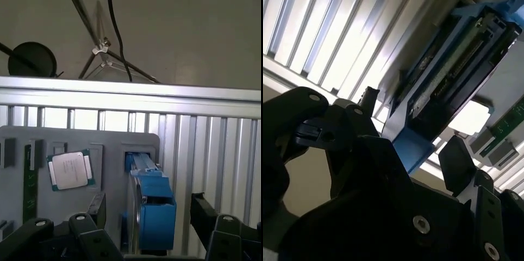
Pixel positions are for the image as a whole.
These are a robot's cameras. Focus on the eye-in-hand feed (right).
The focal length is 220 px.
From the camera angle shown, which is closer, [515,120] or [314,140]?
[314,140]

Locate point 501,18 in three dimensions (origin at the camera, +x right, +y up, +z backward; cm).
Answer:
(4.7, 4.9, -9.1)

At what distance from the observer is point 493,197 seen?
9.6 cm

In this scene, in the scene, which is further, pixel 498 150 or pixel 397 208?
pixel 498 150

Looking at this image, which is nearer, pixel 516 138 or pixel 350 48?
pixel 350 48

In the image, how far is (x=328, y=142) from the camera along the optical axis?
0.336 feet

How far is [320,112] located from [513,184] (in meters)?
0.349

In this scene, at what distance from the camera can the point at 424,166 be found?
13.38 inches

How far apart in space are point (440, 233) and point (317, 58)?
0.251 meters

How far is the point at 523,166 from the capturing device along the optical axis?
0.321 meters

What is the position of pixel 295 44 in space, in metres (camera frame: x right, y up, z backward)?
(-0.115, 0.101, -0.257)

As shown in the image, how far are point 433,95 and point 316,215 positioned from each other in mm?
76

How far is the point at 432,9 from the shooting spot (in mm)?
220

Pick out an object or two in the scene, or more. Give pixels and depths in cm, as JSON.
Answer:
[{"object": "disk", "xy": [459, 60], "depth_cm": 10.1}]

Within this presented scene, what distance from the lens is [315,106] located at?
0.319 feet

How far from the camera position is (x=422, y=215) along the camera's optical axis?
69 mm

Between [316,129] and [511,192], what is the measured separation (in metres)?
0.103

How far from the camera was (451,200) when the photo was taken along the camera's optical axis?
0.092 metres
